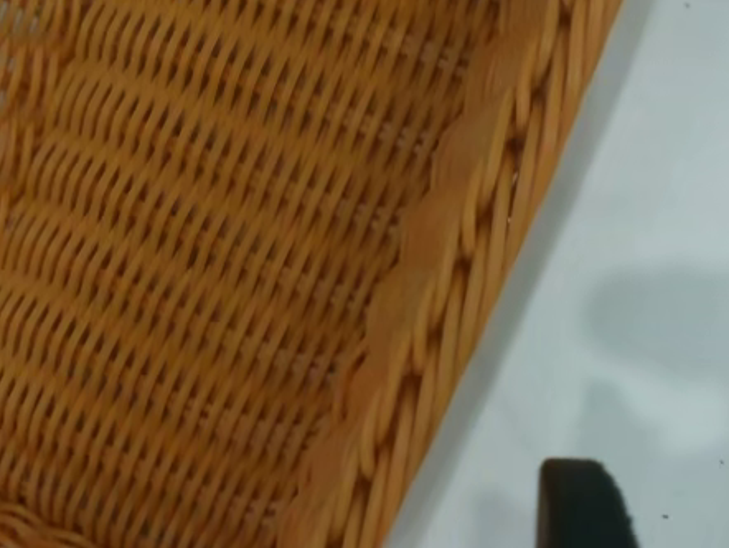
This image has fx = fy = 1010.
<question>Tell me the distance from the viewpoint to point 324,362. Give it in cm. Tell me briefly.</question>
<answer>The photo places point 324,362 at a depth of 28.7 centimeters.</answer>
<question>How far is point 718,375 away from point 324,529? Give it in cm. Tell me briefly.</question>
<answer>distance from point 718,375 to point 324,529 is roughly 12.2 centimeters</answer>
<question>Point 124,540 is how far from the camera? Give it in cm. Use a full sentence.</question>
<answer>Relative to the camera, point 124,540 sits at a depth of 30.2 centimeters.</answer>
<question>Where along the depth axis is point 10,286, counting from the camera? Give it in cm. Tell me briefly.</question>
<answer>By my estimate, point 10,286 is 31.5 centimeters from the camera.</answer>
